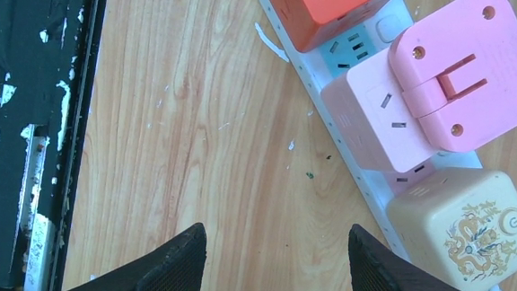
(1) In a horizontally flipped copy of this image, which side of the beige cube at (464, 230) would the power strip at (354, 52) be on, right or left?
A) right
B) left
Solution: A
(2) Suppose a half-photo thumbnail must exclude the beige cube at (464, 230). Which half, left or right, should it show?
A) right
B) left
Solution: B
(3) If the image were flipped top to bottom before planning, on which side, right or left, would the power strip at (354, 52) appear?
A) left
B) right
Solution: B
